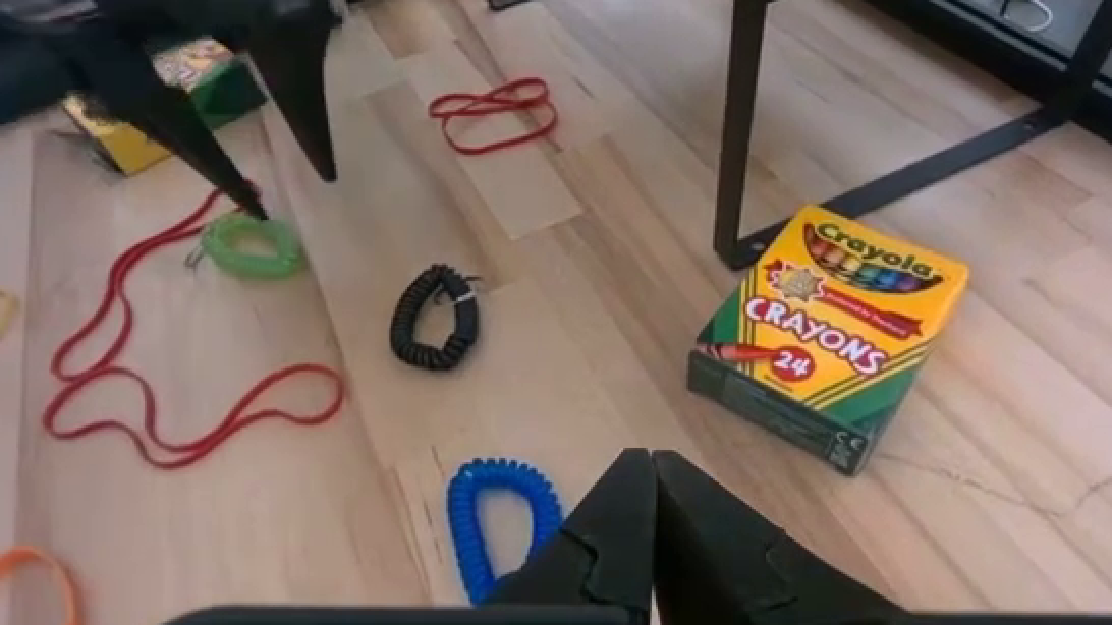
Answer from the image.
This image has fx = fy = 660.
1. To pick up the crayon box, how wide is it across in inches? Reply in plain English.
The crayon box has a width of 2.9 inches.
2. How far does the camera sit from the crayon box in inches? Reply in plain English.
Looking through the camera, the crayon box is about 9.6 inches away.
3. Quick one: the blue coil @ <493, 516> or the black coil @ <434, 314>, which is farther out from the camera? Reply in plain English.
Comparing the blue coil @ <493, 516> and the black coil @ <434, 314>, the more distant object is the black coil.
